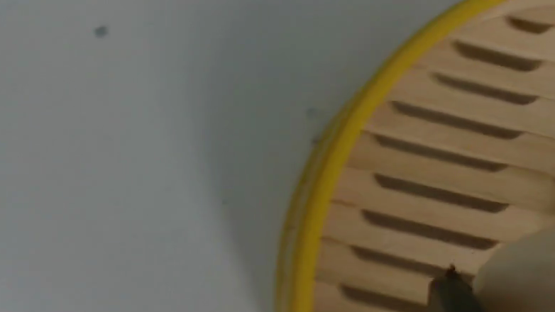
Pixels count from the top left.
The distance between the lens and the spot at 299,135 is 271 millimetres.
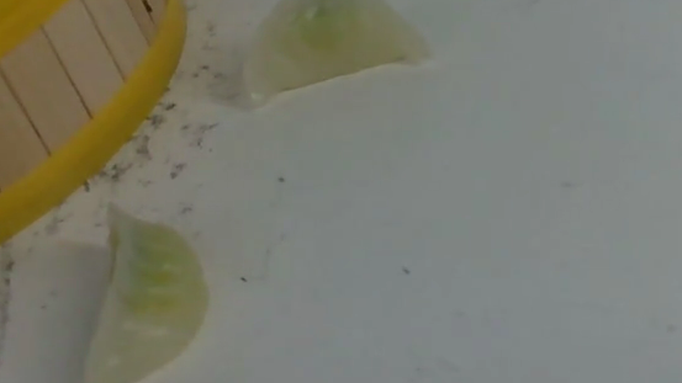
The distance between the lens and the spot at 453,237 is 312 millimetres.
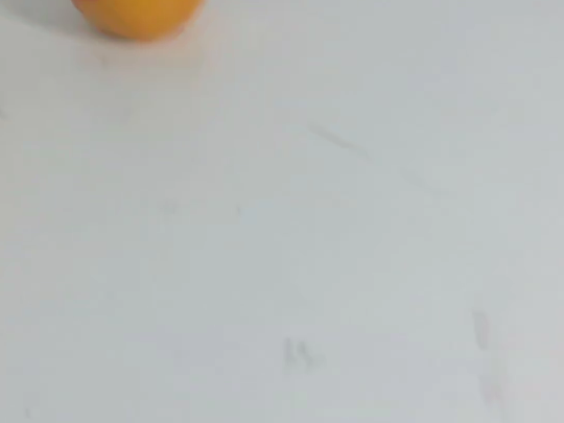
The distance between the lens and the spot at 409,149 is 446 millimetres.
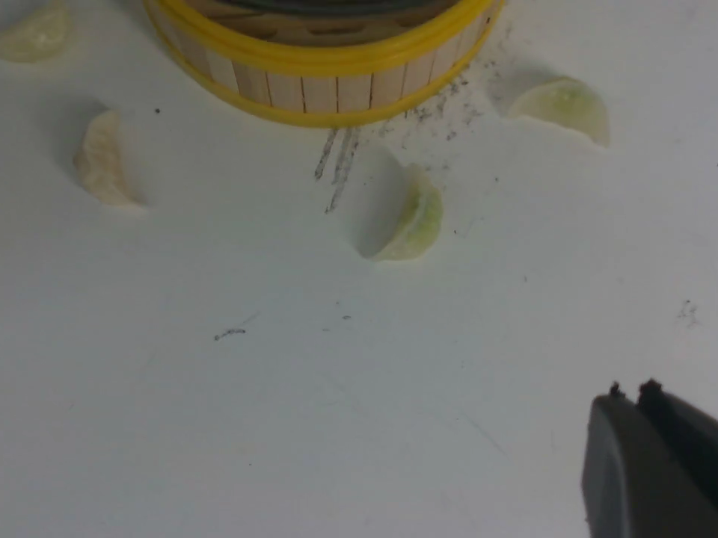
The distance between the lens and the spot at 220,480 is 345 millimetres.
